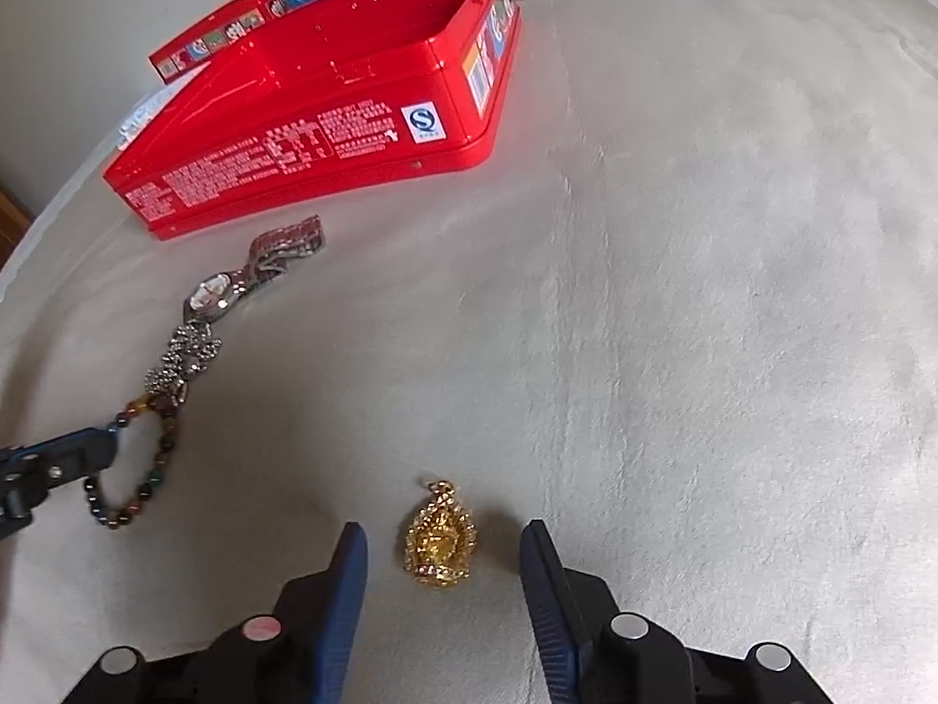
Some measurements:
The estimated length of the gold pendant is 1.2 inches.
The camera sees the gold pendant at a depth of 5.3 inches.
